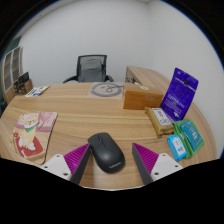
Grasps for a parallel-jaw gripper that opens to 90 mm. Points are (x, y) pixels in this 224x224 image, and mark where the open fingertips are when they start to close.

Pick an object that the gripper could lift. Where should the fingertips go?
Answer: [[89, 160], [120, 146]]

